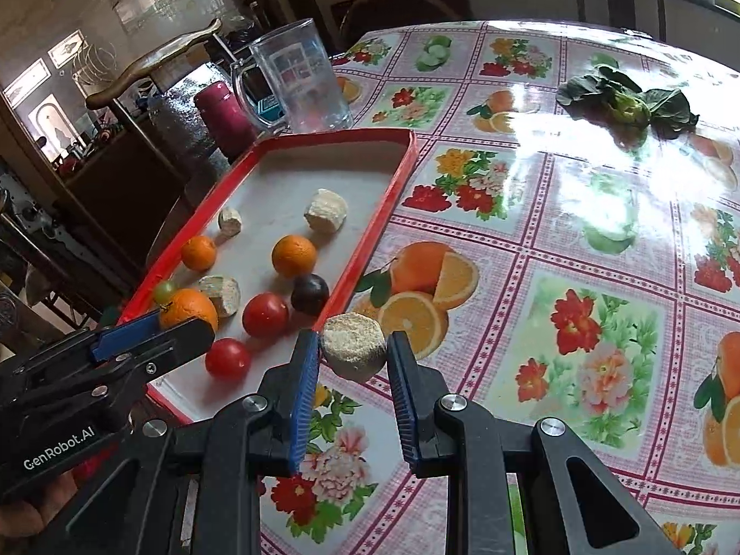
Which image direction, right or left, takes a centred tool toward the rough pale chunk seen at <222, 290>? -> left
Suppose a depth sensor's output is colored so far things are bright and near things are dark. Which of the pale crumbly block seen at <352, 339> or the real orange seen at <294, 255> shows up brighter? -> the real orange
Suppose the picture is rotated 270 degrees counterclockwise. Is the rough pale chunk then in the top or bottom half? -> top
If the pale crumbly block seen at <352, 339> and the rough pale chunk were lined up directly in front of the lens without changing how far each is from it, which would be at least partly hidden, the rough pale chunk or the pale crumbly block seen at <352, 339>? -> the rough pale chunk
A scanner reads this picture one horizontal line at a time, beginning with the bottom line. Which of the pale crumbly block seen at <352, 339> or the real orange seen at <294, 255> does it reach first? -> the pale crumbly block
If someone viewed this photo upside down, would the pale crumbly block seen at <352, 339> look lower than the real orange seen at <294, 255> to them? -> no
